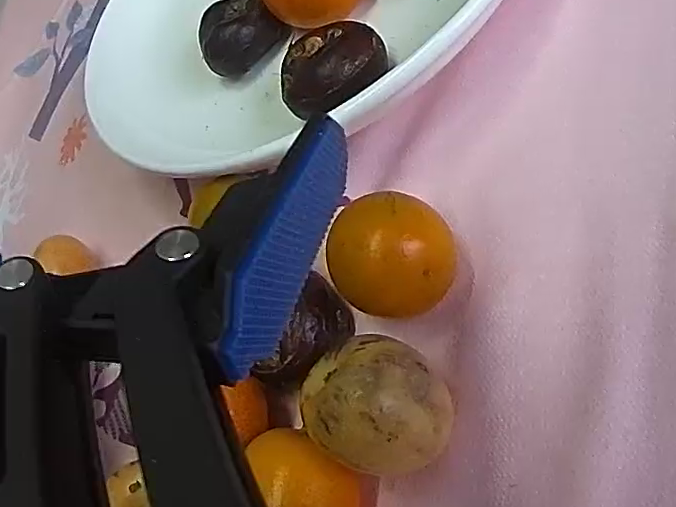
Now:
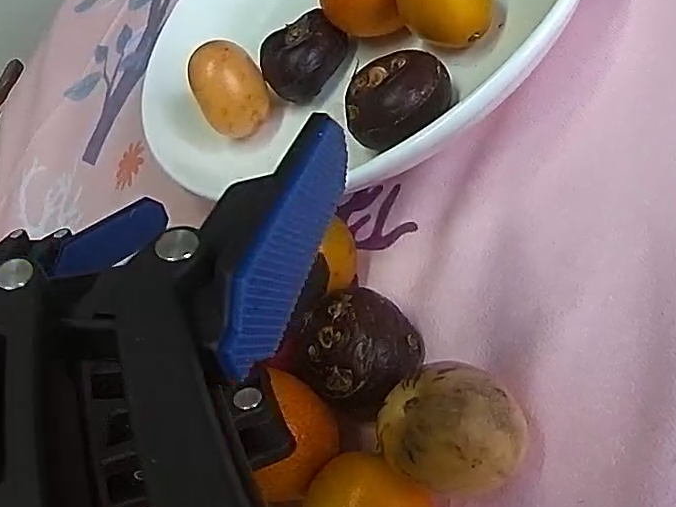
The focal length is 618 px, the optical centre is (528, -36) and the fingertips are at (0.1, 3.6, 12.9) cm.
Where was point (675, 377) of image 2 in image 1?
[608, 359]
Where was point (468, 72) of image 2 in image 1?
[404, 44]
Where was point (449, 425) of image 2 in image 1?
[364, 395]
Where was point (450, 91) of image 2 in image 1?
[385, 62]
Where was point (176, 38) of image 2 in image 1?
[121, 13]
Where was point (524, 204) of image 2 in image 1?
[457, 178]
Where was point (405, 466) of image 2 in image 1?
[323, 438]
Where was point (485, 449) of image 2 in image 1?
[402, 422]
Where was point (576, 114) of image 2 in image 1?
[512, 89]
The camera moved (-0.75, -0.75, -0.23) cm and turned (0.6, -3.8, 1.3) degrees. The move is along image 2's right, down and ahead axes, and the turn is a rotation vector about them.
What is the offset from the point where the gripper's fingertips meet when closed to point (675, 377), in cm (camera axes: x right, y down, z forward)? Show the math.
Same point in image 1: (608, 359)
Lens distortion: too large to triangulate
Estimated depth ≈ 13.6 cm
Right of the camera ≈ 4.0 cm
Down from the camera ≈ 11.2 cm
From the fingertips = (right, down, depth) - fingertips = (4.0, 11.2, 13.6) - (0.1, 3.6, 12.9) = (3.9, 7.6, 0.7) cm
Between the fingers? no
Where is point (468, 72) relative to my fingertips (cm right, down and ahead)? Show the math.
Same point in image 1: (404, 44)
Lens distortion: too large to triangulate
Estimated depth ≈ 23.8 cm
Right of the camera = (x - centre x) · depth / focal length = (468 - 528) · 23.8 / 618 = -2.3 cm
Down from the camera = (y - centre y) · depth / focal length = (72 - (-36)) · 23.8 / 618 = 4.2 cm
From the fingertips = (right, down, depth) - fingertips = (-2.3, 4.2, 23.8) - (0.1, 3.6, 12.9) = (-2.4, 0.6, 10.9) cm
Between the fingers? no
